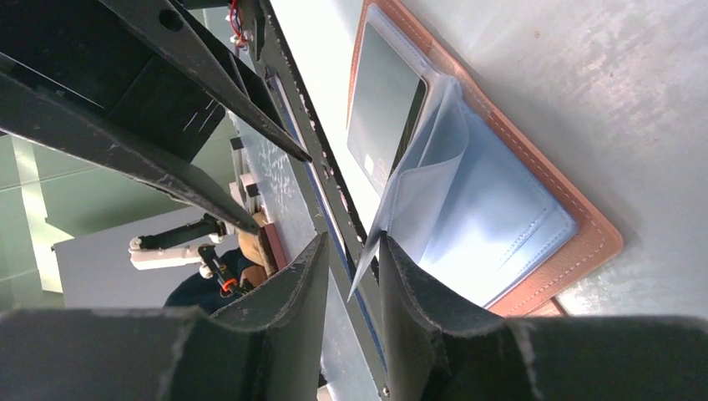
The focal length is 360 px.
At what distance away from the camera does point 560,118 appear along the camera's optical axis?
108 mm

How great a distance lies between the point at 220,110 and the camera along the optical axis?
20.6cm

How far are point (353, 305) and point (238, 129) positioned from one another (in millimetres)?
602

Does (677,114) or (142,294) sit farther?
(142,294)

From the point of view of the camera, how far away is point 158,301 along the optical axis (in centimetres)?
178.5

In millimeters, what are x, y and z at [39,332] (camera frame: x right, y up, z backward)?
(-28, -12, -32)

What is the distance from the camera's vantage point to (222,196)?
0.175 m

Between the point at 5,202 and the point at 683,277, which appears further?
the point at 5,202

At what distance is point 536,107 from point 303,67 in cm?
23.4

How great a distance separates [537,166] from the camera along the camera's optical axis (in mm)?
116

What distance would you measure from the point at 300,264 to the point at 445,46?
0.103 metres

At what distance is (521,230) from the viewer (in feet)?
0.409

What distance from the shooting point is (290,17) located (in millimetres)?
301

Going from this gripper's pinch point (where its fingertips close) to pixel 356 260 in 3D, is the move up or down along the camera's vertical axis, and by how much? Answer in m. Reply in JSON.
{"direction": "down", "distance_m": 0.036}

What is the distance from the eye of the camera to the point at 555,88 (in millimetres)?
106

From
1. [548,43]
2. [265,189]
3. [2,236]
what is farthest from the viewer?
[2,236]

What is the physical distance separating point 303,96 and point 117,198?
1.916 m

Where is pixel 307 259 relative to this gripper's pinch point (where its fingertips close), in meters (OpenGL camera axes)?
(-0.014, -0.001, 0.039)

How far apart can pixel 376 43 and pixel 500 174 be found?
89mm

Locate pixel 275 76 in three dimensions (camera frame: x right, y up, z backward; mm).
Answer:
(-88, 135, -390)

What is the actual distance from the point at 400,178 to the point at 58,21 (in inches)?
5.92

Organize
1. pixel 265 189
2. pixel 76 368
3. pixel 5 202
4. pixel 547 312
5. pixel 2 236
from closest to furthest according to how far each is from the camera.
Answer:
pixel 76 368 → pixel 547 312 → pixel 265 189 → pixel 5 202 → pixel 2 236

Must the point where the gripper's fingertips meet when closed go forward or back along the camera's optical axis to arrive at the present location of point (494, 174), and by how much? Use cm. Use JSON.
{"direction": "back", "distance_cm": 2.0}

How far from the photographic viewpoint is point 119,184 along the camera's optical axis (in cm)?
178.1

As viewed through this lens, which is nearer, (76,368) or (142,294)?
(76,368)

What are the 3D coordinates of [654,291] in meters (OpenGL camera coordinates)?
(0.081, -0.025, -0.097)

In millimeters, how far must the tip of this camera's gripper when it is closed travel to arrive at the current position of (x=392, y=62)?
83
